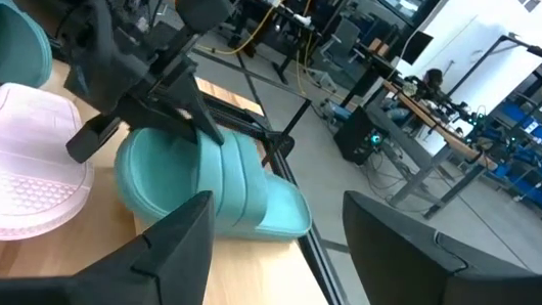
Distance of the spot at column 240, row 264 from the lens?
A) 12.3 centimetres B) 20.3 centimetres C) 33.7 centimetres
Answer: C
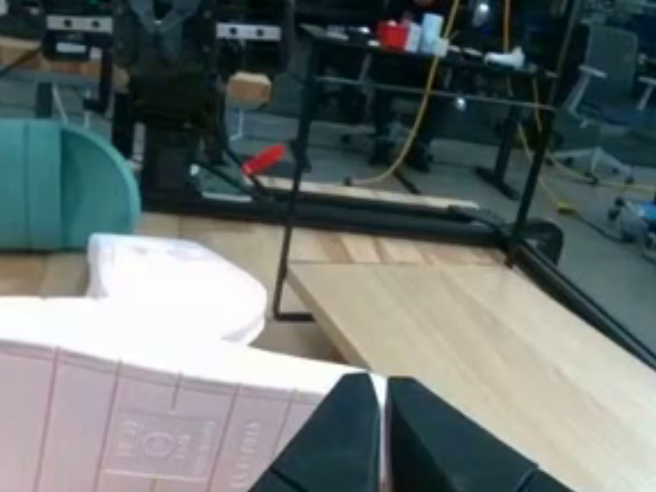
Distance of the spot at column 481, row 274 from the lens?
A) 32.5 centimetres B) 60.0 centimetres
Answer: B
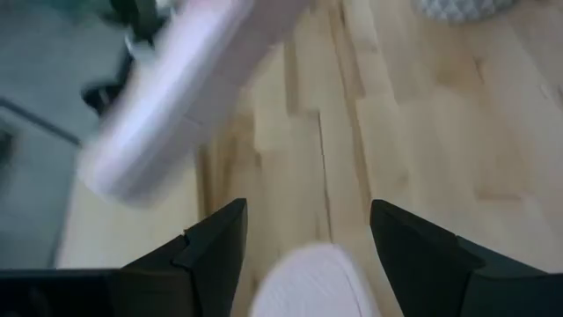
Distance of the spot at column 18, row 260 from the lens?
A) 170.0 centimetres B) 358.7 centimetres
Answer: A
